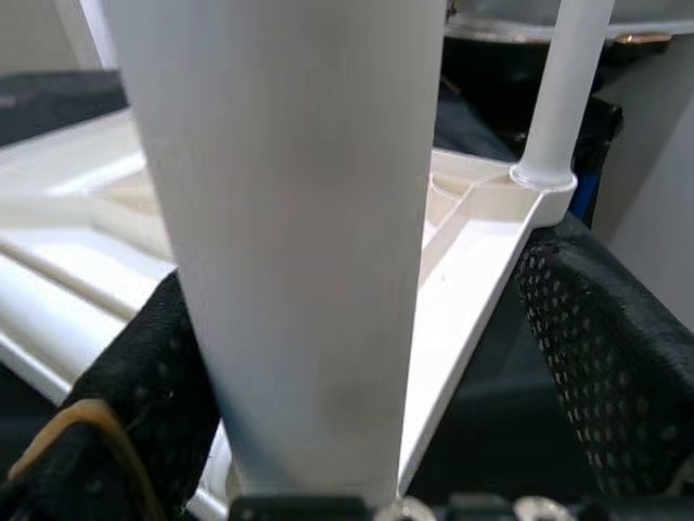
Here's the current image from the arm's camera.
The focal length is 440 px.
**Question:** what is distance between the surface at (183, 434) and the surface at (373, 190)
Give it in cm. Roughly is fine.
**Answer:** 5 cm

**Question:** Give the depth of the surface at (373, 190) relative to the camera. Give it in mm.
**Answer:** 52 mm

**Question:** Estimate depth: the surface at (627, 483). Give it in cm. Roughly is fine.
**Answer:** 6 cm

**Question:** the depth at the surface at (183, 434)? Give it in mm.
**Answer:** 65 mm

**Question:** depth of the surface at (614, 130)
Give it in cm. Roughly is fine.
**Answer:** 65 cm

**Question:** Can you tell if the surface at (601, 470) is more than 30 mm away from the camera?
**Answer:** yep

